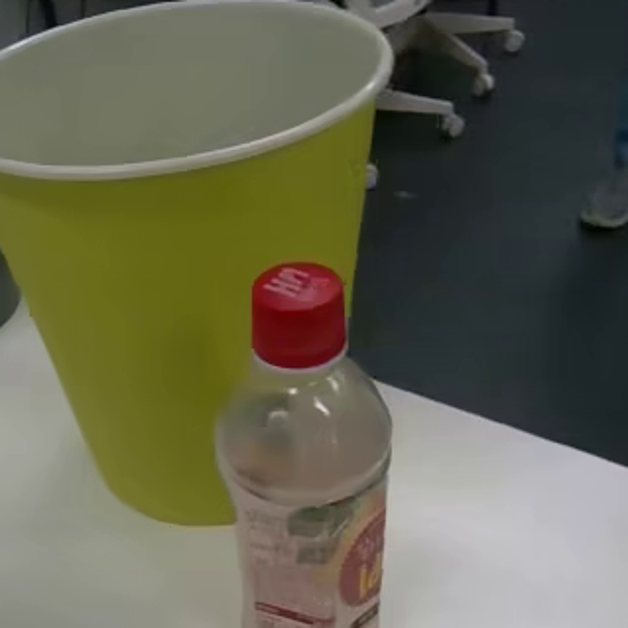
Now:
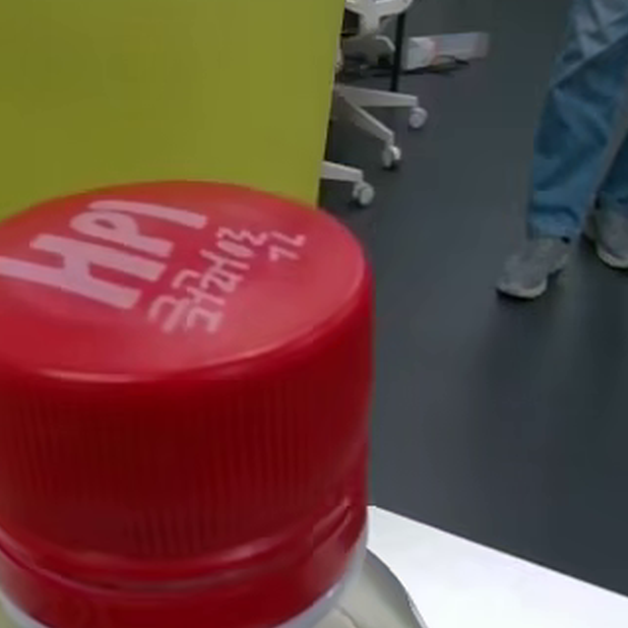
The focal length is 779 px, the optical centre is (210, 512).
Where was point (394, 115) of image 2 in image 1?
[490, 39]
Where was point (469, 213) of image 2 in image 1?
[559, 142]
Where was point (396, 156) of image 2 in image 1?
[489, 85]
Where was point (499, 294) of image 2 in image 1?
[581, 224]
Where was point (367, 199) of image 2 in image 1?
[457, 131]
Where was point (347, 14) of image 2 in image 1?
out of view
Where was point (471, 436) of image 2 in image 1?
[544, 361]
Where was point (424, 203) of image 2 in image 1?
[514, 134]
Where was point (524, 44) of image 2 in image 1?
out of view
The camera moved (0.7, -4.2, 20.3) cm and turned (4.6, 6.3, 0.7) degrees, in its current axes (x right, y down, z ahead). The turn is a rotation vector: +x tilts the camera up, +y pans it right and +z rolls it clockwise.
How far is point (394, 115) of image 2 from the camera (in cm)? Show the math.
Match in image 1: (490, 39)
Lens distortion: too large to triangulate
Depth ≈ 303.6 cm
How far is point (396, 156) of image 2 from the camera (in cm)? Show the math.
Match in image 1: (489, 85)
Lens distortion: too large to triangulate
Depth ≈ 262.5 cm
